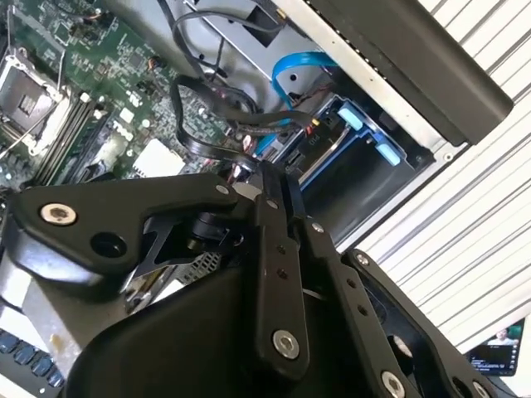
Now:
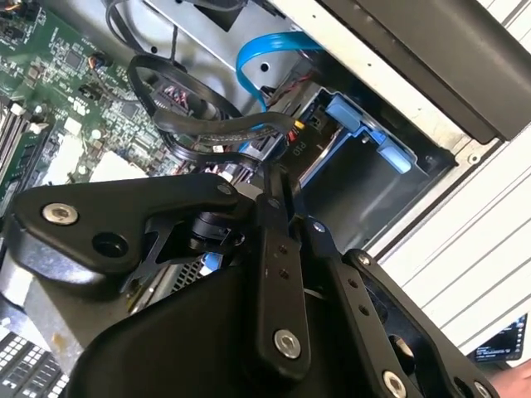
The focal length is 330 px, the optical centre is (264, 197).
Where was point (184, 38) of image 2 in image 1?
[229, 50]
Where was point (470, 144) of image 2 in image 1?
[445, 146]
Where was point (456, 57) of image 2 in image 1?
[436, 79]
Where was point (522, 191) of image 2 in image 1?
[514, 206]
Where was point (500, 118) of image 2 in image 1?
[468, 127]
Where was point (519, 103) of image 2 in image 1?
[483, 117]
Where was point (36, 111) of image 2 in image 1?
[100, 100]
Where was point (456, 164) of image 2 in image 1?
[434, 160]
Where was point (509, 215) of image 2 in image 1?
[501, 226]
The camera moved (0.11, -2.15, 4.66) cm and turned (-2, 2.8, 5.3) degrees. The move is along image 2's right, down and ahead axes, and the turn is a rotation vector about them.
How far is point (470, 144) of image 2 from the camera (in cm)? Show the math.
In image 1: (445, 146)
Lens distortion: small
Without the rotation = (445, 146) rotated by (2, -2.8, -5.3) degrees = (420, 120)
Parallax in x = 420 - 470 = -50 px
Pixels from centre = 420 - 264 = 156 px
Depth = (focal length · move right - pixels from centre · move ahead) / parallax = (330 · 0.11 - 156 · 4.66) / (-50) = (36.3 - 726.96) / (-50) = -690.66 / (-50) = 13.8 cm
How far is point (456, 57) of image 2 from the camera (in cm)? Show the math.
In image 1: (436, 79)
Lens distortion: small
Without the rotation = (436, 79) rotated by (2, -2.8, -5.3) degrees = (406, 54)
Parallax in x = 406 - 456 = -50 px
Pixels from centre = 406 - 264 = 142 px
Depth = (focal length · move right - pixels from centre · move ahead) / parallax = (330 · 0.11 - 142 · 4.66) / (-50) = (36.3 - 661.72) / (-50) = -625.42 / (-50) = 12.5 cm
